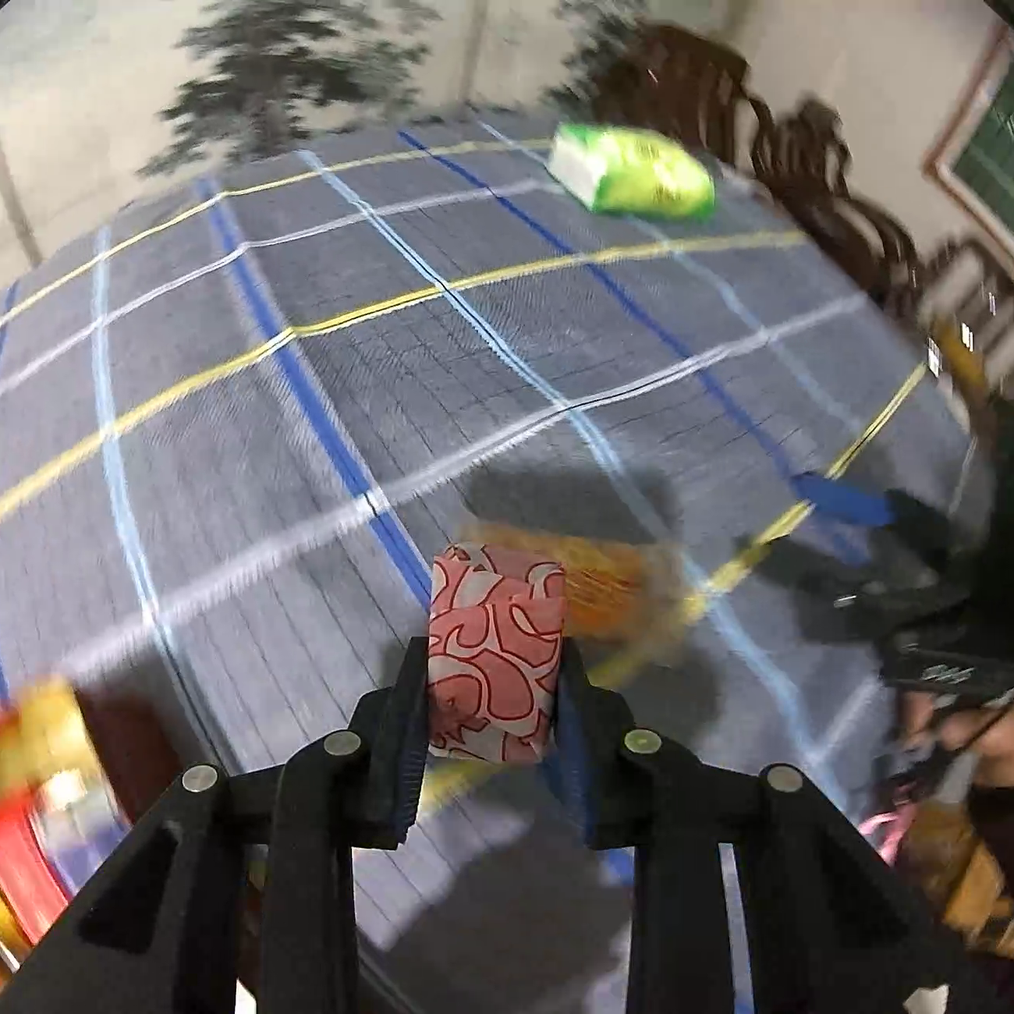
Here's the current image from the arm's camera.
object length the pink-and-red patterned packet (millimeters): 53
camera proximity the checked tablecloth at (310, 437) vs the pink-and-red patterned packet: pink-and-red patterned packet
the pink-and-red patterned packet aperture needed (millimeters): 29
